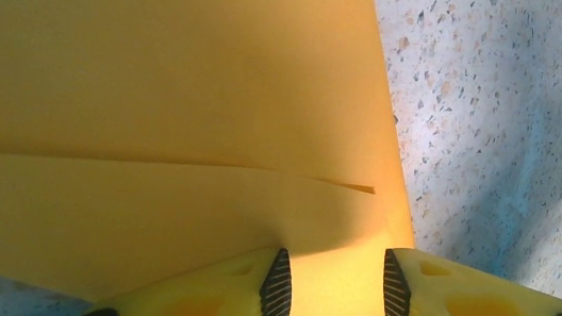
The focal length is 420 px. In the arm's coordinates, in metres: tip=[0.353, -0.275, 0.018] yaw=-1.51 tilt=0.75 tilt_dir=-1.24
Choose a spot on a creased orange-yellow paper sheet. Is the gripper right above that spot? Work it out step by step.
Creased orange-yellow paper sheet: at (204, 56)
Spot straight below the gripper: (319, 256)
Error right in the image ≈ -0.023 m
Error up in the image ≈ 0.049 m
Image right, in the arm's axes = (cos(yaw), sin(yaw)) = (cos(-1.51), sin(-1.51)) = (0.061, -0.998)
Image up, in the arm's axes = (-sin(yaw), cos(yaw)) = (0.998, 0.061)
Move = error right × image right + error up × image up = -0.023 × (0.061, -0.998) + 0.049 × (0.998, 0.061) = (0.047, 0.026) m
Goal = tip + move = (0.353, -0.275) + (0.047, 0.026) = (0.400, -0.249) m
Length of the move = √(0.047² + 0.026²) = 0.054 m
Lined up (within 0.02 m)? 0.054 ≥ 0.02, so no
